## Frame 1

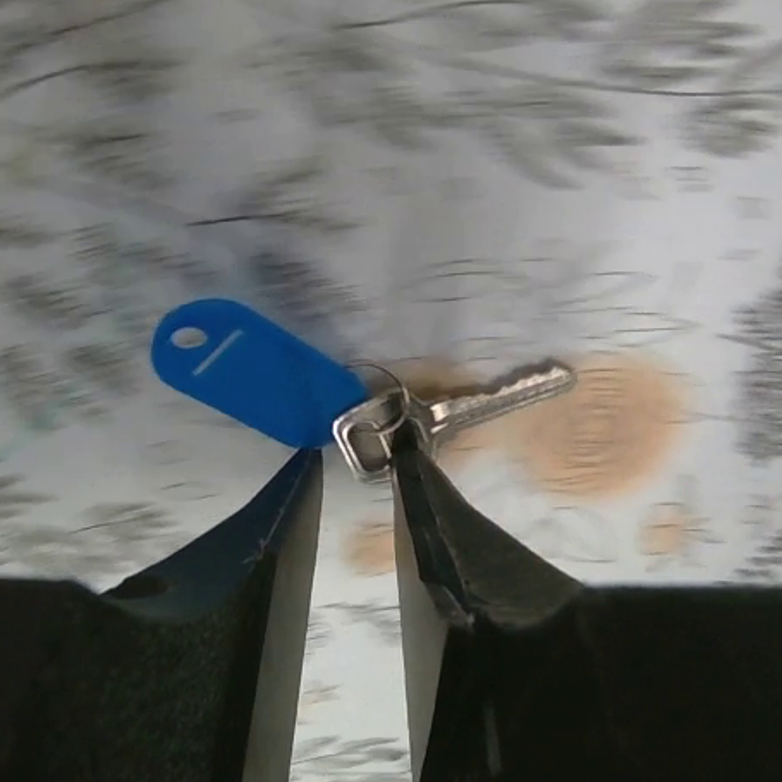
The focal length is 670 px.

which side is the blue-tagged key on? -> Left
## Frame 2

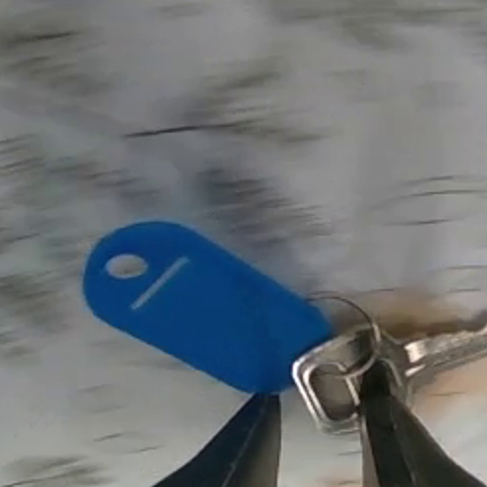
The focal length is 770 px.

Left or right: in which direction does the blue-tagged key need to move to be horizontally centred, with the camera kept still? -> Right
